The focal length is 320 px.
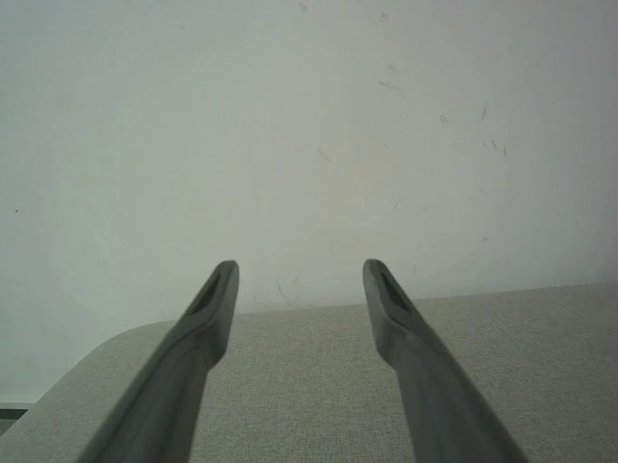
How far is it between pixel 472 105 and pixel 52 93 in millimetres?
734

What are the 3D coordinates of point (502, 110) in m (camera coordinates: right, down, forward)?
(0.309, -0.194, 0.494)

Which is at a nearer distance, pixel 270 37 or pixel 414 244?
pixel 270 37

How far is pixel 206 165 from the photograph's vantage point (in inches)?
22.70

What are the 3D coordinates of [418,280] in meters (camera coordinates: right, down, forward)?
(0.212, 0.096, 0.615)

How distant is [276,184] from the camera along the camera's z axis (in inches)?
22.70

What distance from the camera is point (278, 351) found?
1.309 ft

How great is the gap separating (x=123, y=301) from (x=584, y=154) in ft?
3.058

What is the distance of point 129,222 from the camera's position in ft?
2.074

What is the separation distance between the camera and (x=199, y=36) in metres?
0.504

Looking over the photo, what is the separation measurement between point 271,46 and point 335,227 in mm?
325

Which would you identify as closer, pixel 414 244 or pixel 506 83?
pixel 506 83

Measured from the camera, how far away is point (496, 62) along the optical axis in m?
0.472

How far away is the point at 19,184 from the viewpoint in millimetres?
628

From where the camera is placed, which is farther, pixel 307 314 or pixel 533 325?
pixel 307 314

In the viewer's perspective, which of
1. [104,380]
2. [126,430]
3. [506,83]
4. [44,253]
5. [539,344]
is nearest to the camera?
[126,430]

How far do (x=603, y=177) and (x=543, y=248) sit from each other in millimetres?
152

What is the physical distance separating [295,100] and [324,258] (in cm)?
29.1

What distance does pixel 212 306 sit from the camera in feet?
0.281

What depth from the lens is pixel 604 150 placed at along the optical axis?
0.499 m

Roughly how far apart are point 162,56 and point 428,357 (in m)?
0.618

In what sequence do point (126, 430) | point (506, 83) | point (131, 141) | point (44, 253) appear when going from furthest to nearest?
point (44, 253), point (131, 141), point (506, 83), point (126, 430)

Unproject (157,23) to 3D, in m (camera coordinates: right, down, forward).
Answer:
(-0.249, -0.342, 0.503)
